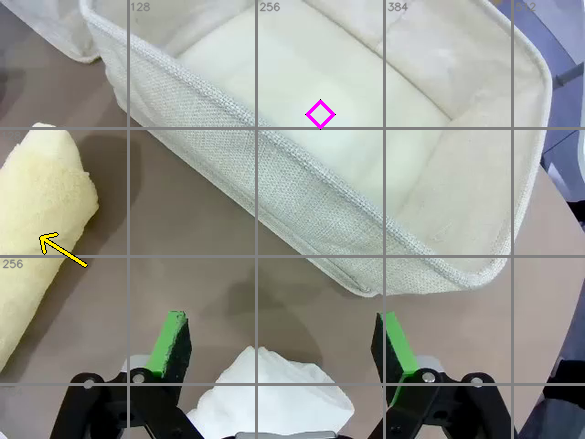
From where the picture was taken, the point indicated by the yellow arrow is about 16.0cm away.
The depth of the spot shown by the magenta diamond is 26.7cm.
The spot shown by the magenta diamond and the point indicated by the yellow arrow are 22.7cm apart.
